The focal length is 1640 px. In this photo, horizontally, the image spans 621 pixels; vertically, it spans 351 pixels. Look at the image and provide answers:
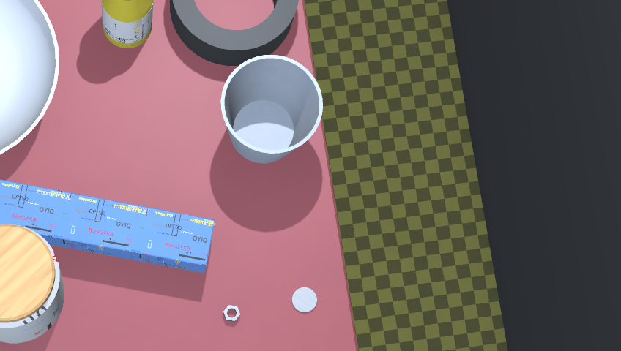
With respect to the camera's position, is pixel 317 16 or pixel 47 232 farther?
pixel 317 16

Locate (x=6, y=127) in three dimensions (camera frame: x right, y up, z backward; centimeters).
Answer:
(-26.3, 4.1, -141.4)

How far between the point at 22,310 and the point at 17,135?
0.604 feet

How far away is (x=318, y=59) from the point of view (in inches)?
88.07

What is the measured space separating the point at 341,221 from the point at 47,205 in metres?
0.85

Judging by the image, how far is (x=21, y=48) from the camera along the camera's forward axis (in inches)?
56.50

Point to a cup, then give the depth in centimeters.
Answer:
(270, 107), 145.8 centimeters

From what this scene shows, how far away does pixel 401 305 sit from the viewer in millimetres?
2175

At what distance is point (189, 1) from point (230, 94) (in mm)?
97

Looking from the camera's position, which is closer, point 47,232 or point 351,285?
point 47,232

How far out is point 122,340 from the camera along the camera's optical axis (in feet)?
4.60

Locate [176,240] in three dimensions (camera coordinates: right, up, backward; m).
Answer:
(-0.113, -0.056, -1.385)

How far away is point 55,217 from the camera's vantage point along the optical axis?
1.38 meters

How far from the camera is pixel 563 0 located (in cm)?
175.1

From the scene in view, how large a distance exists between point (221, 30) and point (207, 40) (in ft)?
0.05

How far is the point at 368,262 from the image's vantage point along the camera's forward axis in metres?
2.18

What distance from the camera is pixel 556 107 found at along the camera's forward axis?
71.83 inches

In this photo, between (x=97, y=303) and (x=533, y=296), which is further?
(x=533, y=296)

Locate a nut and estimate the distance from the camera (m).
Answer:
[235,309], 1.412 m
